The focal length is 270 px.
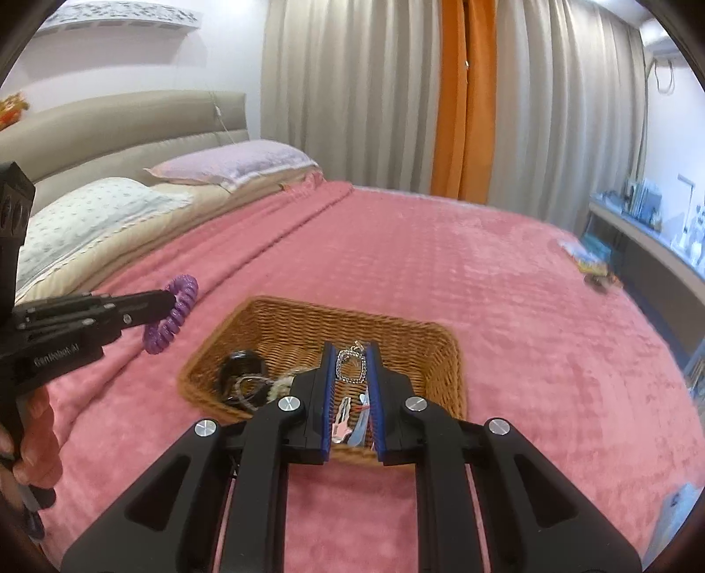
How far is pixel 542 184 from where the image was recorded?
146.0cm

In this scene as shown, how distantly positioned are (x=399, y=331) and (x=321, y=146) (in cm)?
189.3

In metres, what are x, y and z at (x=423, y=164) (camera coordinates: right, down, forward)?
(0.486, -0.830, 1.670)

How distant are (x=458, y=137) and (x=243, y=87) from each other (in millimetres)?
1575

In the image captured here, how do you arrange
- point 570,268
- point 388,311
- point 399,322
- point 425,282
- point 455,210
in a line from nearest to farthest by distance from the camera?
point 399,322 < point 388,311 < point 425,282 < point 570,268 < point 455,210

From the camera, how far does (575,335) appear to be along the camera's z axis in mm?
382

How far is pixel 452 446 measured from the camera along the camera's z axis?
0.060m

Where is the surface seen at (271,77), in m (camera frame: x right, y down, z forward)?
(-0.640, -1.673, 1.635)

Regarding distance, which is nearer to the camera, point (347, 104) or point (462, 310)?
point (462, 310)

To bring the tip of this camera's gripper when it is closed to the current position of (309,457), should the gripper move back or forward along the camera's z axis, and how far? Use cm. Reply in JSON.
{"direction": "back", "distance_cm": 6.4}

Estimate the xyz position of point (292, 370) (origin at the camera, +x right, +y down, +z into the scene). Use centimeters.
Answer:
(-7.0, 10.0, 30.6)

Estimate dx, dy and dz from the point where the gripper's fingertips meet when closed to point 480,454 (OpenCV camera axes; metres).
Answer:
(0.037, 0.013, -0.067)

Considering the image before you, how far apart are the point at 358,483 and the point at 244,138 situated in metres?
1.776

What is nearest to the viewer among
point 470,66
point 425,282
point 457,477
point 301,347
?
point 457,477

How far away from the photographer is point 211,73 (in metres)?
1.154

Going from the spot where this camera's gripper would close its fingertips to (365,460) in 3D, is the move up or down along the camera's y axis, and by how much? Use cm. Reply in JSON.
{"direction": "down", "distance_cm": 9.9}

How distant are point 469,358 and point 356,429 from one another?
0.642 feet

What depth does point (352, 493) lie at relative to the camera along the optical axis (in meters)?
0.199

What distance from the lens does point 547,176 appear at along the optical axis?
1429 mm

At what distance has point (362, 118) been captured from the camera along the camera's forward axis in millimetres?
1629

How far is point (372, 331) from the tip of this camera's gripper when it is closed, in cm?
20.9

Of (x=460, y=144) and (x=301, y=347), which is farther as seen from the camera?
(x=460, y=144)

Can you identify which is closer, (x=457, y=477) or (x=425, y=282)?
(x=457, y=477)

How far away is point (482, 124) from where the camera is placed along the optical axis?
1422 millimetres

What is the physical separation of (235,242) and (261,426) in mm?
649

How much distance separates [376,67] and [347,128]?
52.3cm

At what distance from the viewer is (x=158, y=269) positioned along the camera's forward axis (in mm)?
494
